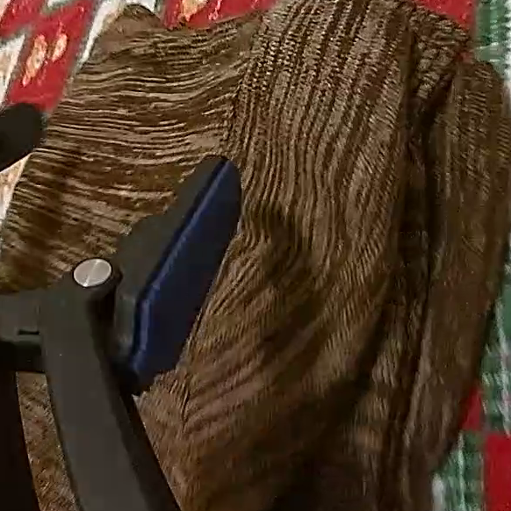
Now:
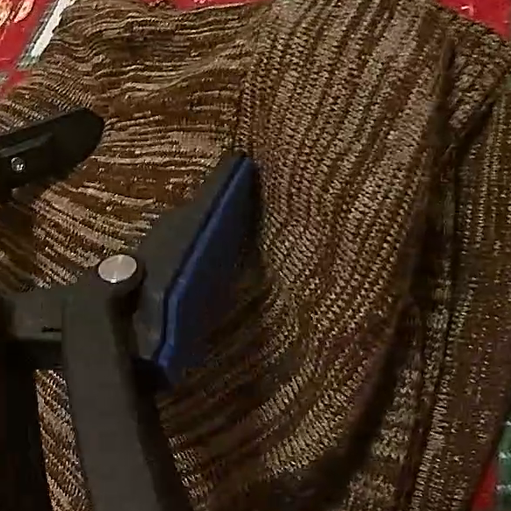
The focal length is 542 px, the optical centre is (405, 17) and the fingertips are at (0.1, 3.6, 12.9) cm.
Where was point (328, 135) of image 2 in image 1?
[321, 121]
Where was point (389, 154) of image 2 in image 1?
[372, 134]
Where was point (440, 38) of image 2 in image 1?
[404, 33]
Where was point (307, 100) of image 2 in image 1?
[300, 95]
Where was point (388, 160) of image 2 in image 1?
[372, 139]
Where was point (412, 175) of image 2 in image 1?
[392, 151]
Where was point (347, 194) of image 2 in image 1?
[343, 170]
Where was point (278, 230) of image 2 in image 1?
[290, 204]
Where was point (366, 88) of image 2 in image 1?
[347, 81]
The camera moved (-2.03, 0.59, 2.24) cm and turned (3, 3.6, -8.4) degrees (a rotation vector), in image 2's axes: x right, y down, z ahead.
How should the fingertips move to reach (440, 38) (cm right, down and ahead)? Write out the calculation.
In image 1: (404, 33)
Lens distortion: small
Corrected for the turn = (404, 33) rotated by (-3, -3.6, 8.4) degrees = (366, 59)
Disparity in x = 366 - 440 = -74 px
Pixels from centre = 366 - 405 = -39 px
Depth = (focal length · move right - pixels from centre · move ahead) / disparity = (542 · (-2.03) - (-39) · 2.24) / (-74) = (-1100.26 - (-87.36)) / (-74) = -1012.9 / (-74) = 13.7 cm
Right of the camera = (x - centre x) · depth / focal length = (440 - 405) · 13.7 / 542 = 0.9 cm
Down from the camera = (y - centre y) · depth / focal length = (38 - 17) · 13.7 / 542 = 0.5 cm
Offset = (right, down, depth) - fingertips = (0.9, 0.5, 13.7) - (0.1, 3.6, 12.9) = (0.8, -3.1, 0.8) cm
Between the fingers? no
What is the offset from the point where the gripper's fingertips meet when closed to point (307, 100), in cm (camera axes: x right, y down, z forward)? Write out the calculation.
In image 1: (300, 95)
Lens distortion: small
Corrected for the turn = (300, 95) rotated by (-3, -3.6, 8.4) degrees = (251, 106)
Disparity in x = 251 - 307 = -56 px
Pixels from centre = 251 - 405 = -154 px
Depth = (focal length · move right - pixels from centre · move ahead) / disparity = (542 · (-2.03) - (-154) · 2.24) / (-56) = (-1100.26 - (-344.96)) / (-56) = -755.3 / (-56) = 13.5 cm
Right of the camera = (x - centre x) · depth / focal length = (307 - 405) · 13.5 / 542 = -2.4 cm
Down from the camera = (y - centre y) · depth / focal length = (100 - 17) · 13.5 / 542 = 2.1 cm
Offset = (right, down, depth) - fingertips = (-2.4, 2.1, 13.5) - (0.1, 3.6, 12.9) = (-2.5, -1.5, 0.6) cm
Between the fingers? maybe
